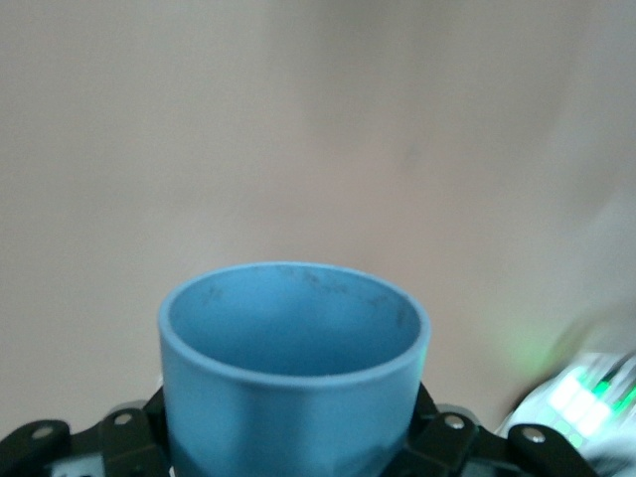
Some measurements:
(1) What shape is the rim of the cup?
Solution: The rim is round, and looks oval from this angle.
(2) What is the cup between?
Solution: The black gripper fingers
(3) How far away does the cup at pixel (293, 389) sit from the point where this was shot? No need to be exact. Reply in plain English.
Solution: The cup at pixel (293, 389) sits about 8 cm away.
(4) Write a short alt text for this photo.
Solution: A blue cup between black gripper fingers, with a blurry pale background and a bright greenish glow at the lower right.
